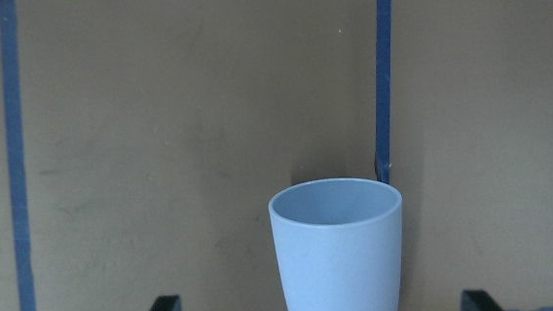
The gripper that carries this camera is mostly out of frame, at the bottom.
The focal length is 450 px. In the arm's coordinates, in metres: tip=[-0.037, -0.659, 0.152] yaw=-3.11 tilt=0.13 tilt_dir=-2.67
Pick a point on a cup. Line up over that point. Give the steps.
Cup: at (363, 238)
Going straight down, the gripper lands at: (288, 237)
Error right in the image ≈ 0.038 m
Error up in the image ≈ 0.002 m
Image right, in the arm's axes = (cos(yaw), sin(yaw)) = (cos(-3.11), sin(-3.11)) = (-1.000, -0.032)
Image up, in the arm's axes = (-sin(yaw), cos(yaw)) = (0.032, -1.000)
Move = error right × image right + error up × image up = 0.038 × (-1.000, -0.032) + 0.002 × (0.032, -1.000) = (-0.038, -0.003) m
New position = tip + move = (-0.037, -0.659) + (-0.038, -0.003) = (-0.075, -0.662) m
Distance to move = √((-0.038)² + (-0.003)²) = 0.038 m
Lined up already (within 0.02 m)? 0.038 ≥ 0.02, so no
